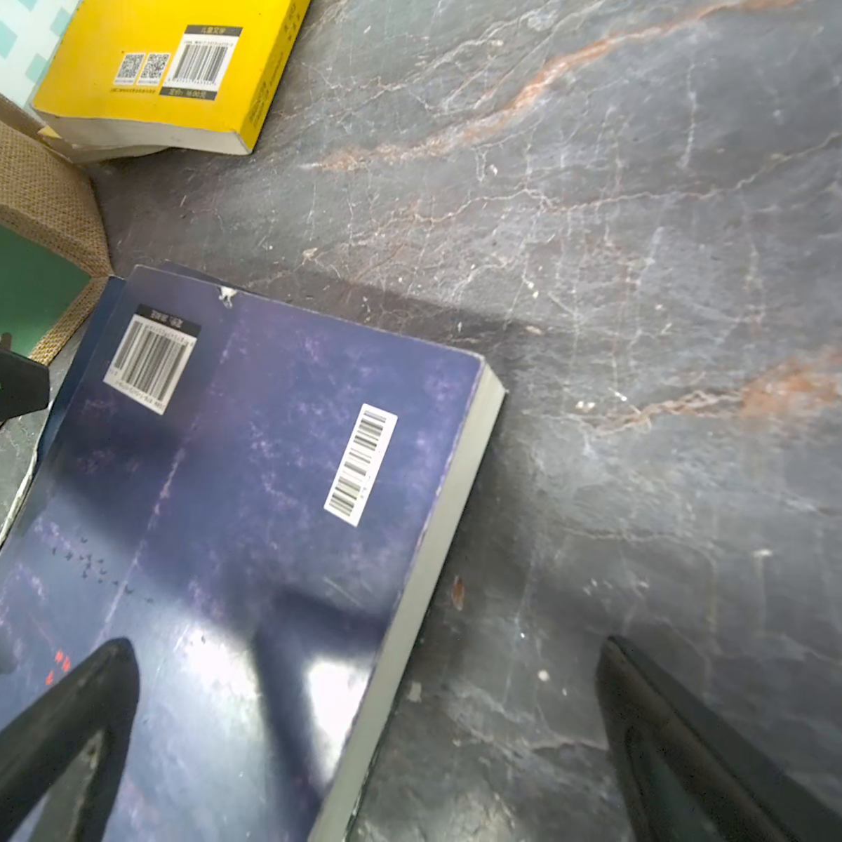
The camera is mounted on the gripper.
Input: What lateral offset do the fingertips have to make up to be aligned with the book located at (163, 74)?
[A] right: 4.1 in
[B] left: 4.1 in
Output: [B] left: 4.1 in
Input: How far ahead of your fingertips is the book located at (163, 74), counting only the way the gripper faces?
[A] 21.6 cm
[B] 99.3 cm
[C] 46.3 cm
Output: [A] 21.6 cm
